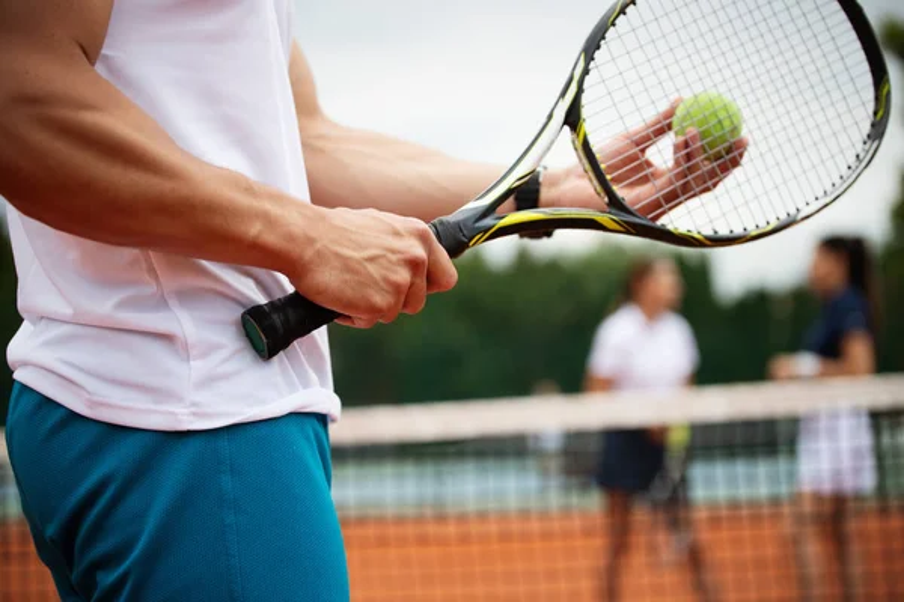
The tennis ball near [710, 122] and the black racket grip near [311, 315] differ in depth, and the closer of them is the black racket grip.
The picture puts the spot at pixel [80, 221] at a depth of 116 cm.
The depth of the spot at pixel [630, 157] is 156 cm.
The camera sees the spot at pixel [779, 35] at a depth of 170 cm.
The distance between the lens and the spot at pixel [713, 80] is 162 cm.
